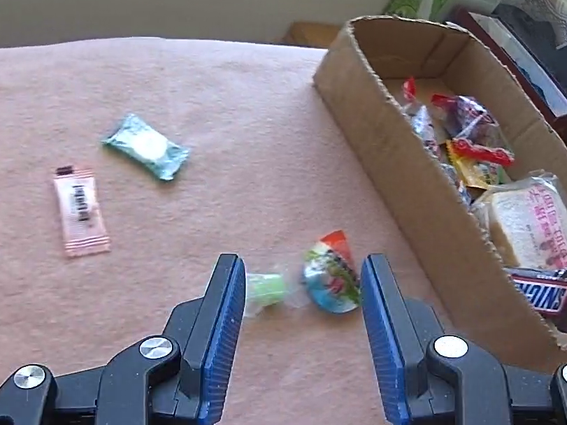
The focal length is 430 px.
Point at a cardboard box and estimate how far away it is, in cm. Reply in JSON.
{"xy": [403, 166], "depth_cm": 25.7}
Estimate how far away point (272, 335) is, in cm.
19.8
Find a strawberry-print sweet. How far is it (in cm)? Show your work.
Pixel: (331, 282)
Endpoints: (319, 238), (338, 314)
Apparent size = √((338 - 319)² + (314 - 238)²) = 78 px
Real size ≈ 4.2 cm
Depth = focal length × real size / apparent size = 430 × 4.2 / 78 = 23.2 cm
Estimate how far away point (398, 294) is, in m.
0.098
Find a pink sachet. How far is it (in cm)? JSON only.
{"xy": [81, 212], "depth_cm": 19.2}
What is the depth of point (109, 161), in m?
0.218
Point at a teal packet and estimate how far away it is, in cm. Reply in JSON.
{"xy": [145, 147], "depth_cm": 22.7}
